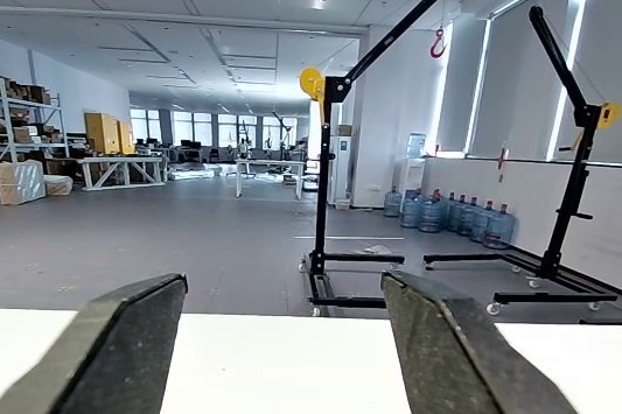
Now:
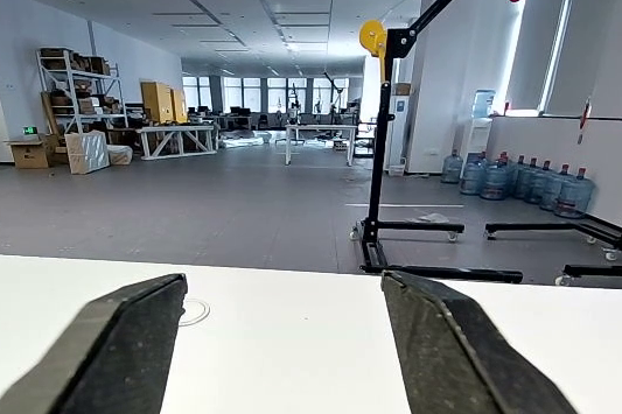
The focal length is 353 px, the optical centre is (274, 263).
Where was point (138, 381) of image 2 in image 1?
on the gripper
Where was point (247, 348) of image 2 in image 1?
hidden
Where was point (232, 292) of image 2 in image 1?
hidden
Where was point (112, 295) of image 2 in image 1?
on the gripper
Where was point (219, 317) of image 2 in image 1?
hidden
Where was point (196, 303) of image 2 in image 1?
hidden
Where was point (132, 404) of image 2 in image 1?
on the gripper
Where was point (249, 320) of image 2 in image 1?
hidden
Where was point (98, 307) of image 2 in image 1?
on the gripper
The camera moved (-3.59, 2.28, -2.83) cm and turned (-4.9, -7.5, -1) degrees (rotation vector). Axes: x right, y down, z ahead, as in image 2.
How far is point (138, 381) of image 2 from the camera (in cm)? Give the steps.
Match in image 1: it moves with the camera, so can't triangulate
Depth: about 7.4 cm
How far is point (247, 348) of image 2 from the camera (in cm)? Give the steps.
Match in image 1: hidden, so can't triangulate
Depth: about 34.4 cm
